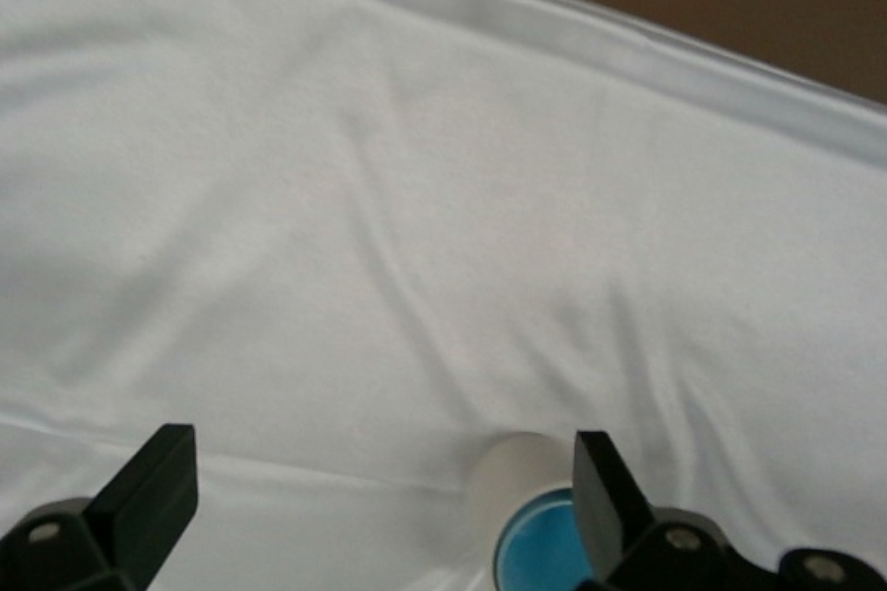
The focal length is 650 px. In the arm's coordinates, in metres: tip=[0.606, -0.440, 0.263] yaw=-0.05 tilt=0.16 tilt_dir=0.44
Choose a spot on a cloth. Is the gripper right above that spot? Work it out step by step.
Cloth: at (253, 168)
Where the gripper would land: (357, 305)
Offset right in the picture ~ -0.066 m
Offset up in the picture ~ 0.092 m
Picture right, in the arm's axes = (cos(yaw), sin(yaw)) = (cos(-0.05), sin(-0.05)) = (0.999, -0.050)
Picture up, in the arm's axes = (-sin(yaw), cos(yaw)) = (0.050, 0.999)
Move = offset right * picture right + offset up * picture up = -0.066 * (0.999, -0.050) + 0.092 * (0.050, 0.999) = (-0.061, 0.095) m
New position = tip + move = (0.606, -0.440) + (-0.061, 0.095) = (0.545, -0.345) m
Distance to move = sqrt((-0.061)**2 + 0.095**2) = 0.113 m
Lined up (within 0.02 m)? 0.113 >= 0.02, so no
